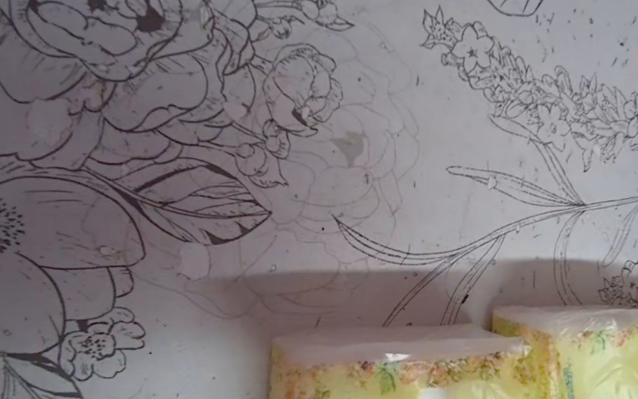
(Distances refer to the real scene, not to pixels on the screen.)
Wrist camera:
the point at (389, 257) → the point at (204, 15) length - 10.5 cm.
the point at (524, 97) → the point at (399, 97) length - 6.6 cm.
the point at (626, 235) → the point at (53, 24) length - 25.9 cm.
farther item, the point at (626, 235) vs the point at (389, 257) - The point at (626, 235).
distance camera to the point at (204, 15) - 20.1 cm.
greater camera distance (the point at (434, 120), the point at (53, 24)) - The point at (434, 120).
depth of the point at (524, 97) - 23.7 cm.
